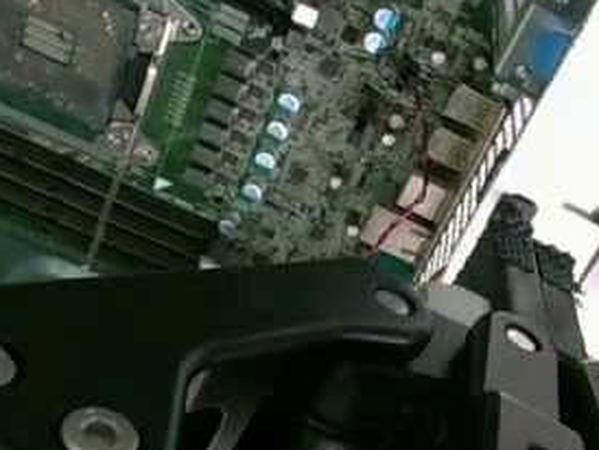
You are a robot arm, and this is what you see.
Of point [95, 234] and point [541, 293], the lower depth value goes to point [541, 293].
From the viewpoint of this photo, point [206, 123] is 357 millimetres away.
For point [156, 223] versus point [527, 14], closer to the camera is point [527, 14].
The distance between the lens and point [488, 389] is 98 millimetres.
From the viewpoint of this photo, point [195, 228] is 382 millimetres away.
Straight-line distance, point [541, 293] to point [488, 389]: 48 millimetres.
